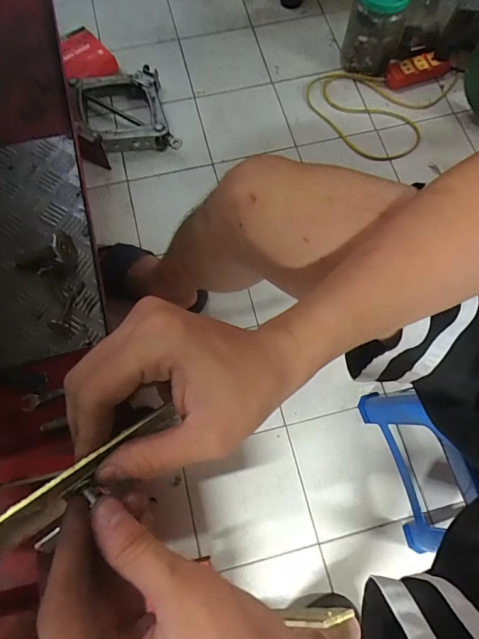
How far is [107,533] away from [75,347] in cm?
44.5

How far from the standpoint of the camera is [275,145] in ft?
3.015

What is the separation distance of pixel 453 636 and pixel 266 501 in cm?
40.5

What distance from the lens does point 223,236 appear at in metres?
0.362

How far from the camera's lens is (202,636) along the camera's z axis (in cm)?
14.2

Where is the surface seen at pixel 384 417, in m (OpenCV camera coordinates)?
(0.241, 0.164, 0.651)

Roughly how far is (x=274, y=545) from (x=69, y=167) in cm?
72.4

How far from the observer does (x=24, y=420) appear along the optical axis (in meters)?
0.534

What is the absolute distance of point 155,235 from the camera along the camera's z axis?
82.1 centimetres

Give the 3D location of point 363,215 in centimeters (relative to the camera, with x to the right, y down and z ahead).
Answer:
(9.7, -8.1, 30.4)

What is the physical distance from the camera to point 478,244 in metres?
0.251

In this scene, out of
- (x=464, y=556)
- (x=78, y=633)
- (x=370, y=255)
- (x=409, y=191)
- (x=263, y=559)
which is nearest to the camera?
(x=78, y=633)

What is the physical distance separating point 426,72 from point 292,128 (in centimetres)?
34.6

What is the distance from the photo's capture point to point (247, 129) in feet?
3.011

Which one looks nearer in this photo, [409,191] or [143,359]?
[143,359]

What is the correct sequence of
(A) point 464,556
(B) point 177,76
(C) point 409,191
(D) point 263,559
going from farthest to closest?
(B) point 177,76
(D) point 263,559
(A) point 464,556
(C) point 409,191

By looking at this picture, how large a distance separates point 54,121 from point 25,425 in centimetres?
51.1

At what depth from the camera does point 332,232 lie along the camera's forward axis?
0.302 metres

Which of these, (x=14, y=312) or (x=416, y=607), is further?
(x=14, y=312)

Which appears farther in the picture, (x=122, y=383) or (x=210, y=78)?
(x=210, y=78)

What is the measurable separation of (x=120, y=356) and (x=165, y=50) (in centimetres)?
99.9

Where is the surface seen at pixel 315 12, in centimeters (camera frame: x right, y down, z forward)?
(19.5, -79.3, 100.8)

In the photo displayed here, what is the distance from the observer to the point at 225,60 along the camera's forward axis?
937 millimetres
